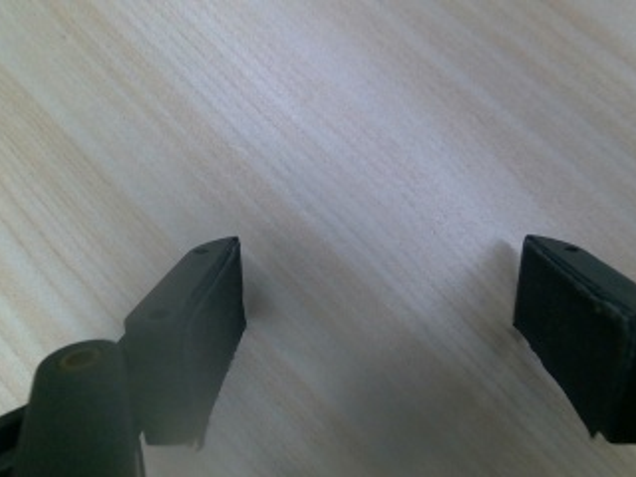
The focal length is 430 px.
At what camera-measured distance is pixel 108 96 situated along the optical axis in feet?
0.386

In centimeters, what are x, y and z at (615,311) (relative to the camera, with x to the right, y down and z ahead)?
(4.5, 1.1, 6.2)

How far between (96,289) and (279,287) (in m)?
0.047

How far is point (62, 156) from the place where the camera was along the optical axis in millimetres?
117

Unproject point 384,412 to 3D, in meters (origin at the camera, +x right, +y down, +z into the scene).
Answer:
(0.017, 0.043, 0.107)

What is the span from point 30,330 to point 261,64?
0.092m

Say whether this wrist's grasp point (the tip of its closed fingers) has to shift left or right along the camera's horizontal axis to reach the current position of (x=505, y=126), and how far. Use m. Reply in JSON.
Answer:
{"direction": "right", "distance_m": 0.034}

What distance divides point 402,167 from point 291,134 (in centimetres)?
3.0

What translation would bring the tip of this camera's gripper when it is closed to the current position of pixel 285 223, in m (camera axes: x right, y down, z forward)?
(-0.024, -0.012, 0.000)

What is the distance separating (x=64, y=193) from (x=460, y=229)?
0.340ft

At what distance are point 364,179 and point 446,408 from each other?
61 mm

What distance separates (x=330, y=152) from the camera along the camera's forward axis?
0.112m

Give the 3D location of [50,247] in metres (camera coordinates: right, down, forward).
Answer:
(-0.069, 0.002, 0.116)

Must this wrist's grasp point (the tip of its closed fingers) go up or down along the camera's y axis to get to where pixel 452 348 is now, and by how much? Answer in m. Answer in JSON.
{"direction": "down", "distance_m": 0.019}

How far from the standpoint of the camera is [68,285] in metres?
0.115

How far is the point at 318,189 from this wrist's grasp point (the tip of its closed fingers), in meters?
0.026

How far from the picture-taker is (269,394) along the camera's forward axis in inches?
4.29

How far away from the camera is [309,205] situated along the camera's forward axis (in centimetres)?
11.2

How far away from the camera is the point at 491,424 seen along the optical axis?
0.343 feet

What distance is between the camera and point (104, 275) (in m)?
0.114

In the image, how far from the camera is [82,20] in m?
0.120
